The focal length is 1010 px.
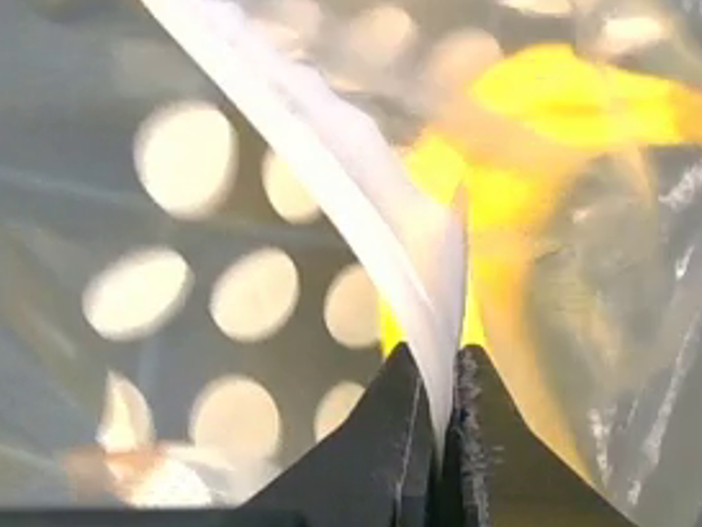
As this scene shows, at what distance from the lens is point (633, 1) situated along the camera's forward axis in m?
0.321

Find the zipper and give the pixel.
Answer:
(243, 57)

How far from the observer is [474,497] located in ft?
0.284

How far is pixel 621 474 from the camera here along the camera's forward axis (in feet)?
1.076

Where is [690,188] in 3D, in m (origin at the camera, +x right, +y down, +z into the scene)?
(0.112, -0.025, 0.323)

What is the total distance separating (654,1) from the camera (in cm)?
31.9

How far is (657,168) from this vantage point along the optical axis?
1.065 feet

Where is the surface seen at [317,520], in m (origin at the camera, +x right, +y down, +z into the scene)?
(-0.002, 0.020, 0.081)

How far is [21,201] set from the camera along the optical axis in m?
0.436

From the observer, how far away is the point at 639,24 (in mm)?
322

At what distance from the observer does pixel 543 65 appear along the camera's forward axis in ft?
1.080
